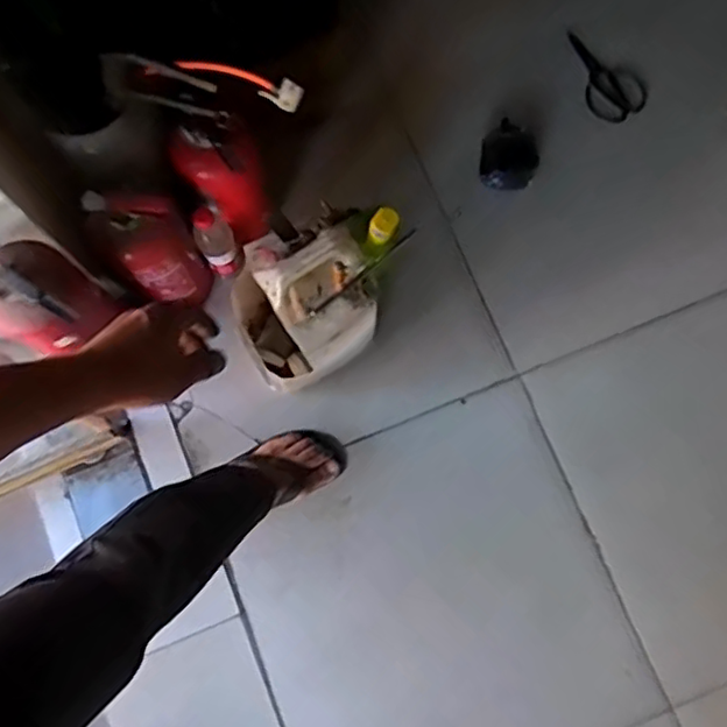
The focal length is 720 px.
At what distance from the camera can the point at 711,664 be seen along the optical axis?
1183mm

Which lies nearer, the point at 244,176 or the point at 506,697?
the point at 244,176

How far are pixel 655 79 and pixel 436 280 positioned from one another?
57.4cm

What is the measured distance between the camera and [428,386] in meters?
1.279

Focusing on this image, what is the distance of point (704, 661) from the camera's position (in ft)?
3.898

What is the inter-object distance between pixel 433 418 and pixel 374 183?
0.466 m

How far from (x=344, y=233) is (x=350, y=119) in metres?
0.479

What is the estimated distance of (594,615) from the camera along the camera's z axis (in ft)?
4.088

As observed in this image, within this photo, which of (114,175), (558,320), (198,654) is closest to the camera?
(114,175)

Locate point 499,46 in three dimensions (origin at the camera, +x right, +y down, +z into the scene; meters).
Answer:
(0.261, -0.610, 1.383)

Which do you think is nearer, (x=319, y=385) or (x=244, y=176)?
(x=244, y=176)

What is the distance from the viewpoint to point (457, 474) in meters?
1.291

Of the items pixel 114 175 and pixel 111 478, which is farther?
pixel 111 478

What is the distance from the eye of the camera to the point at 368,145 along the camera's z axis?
4.497 ft

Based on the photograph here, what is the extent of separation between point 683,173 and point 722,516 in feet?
2.108

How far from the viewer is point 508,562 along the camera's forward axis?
1290 millimetres

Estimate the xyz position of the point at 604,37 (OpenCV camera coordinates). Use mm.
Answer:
(459, -621, 1373)

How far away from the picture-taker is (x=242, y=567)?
119.9 cm

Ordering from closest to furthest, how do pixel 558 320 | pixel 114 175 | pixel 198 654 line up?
pixel 114 175 → pixel 198 654 → pixel 558 320

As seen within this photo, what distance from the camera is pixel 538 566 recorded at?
1.283 meters

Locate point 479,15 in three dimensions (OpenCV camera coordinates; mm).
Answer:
(226, -677, 1401)

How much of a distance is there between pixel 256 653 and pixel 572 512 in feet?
1.968

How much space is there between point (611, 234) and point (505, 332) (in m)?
0.295
